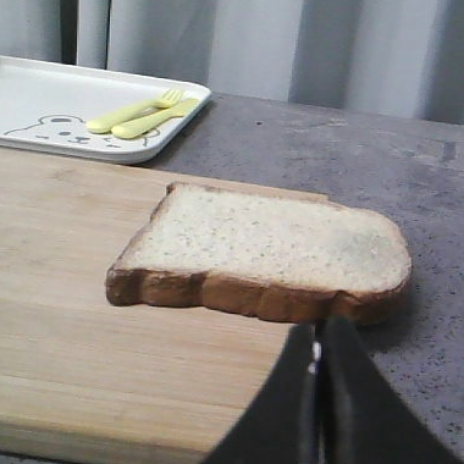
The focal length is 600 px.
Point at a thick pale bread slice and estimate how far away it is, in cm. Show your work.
Location: (279, 259)
Endpoints: (130, 242), (409, 270)
Apparent span = √((409 - 130)² + (270 - 242)²) = 280 px
True span ≈ 13.6 cm
Depth = focal length × true span / apparent span = 600 × 13.6 / 280 = 29.1 cm
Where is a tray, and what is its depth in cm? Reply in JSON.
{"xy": [32, 105], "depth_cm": 56.6}
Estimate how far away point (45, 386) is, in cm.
21.5
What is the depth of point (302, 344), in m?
0.10
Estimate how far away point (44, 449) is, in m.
0.20
